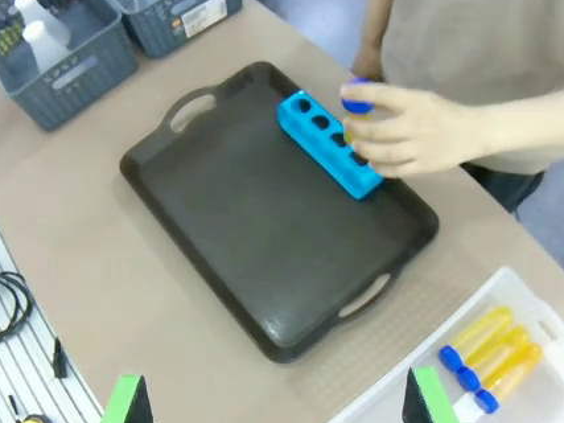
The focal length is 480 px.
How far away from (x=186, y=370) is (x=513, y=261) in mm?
459

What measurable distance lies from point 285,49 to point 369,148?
408mm

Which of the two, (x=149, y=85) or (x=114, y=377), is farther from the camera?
(x=149, y=85)

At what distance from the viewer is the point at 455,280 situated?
1.967 ft

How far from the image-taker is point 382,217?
640 millimetres

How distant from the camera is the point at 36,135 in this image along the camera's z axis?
761 mm

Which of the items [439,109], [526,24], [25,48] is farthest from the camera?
[25,48]

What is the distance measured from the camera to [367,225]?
2.090 feet

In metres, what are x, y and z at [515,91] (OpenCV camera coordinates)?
(0.318, -0.167, 0.590)

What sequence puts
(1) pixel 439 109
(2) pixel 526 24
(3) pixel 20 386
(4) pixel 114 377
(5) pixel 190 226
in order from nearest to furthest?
1. (1) pixel 439 109
2. (2) pixel 526 24
3. (4) pixel 114 377
4. (5) pixel 190 226
5. (3) pixel 20 386

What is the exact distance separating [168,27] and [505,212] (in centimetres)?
60.2

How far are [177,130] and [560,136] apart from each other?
53.5 cm

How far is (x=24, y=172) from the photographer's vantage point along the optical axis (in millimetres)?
731

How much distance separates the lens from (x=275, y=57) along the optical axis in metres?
0.779

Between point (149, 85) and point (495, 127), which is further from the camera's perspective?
point (149, 85)

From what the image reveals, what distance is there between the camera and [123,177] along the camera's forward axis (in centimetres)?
70.4

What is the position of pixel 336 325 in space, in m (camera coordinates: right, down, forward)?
(0.065, 0.135, 0.558)

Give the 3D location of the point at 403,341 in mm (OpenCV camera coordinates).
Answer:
(153, 161, 572)

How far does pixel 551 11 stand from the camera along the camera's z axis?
46.5 cm

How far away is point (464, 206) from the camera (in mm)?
641

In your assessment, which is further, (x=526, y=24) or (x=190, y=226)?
(x=190, y=226)

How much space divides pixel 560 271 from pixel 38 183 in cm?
80.6

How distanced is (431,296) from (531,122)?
0.257 meters
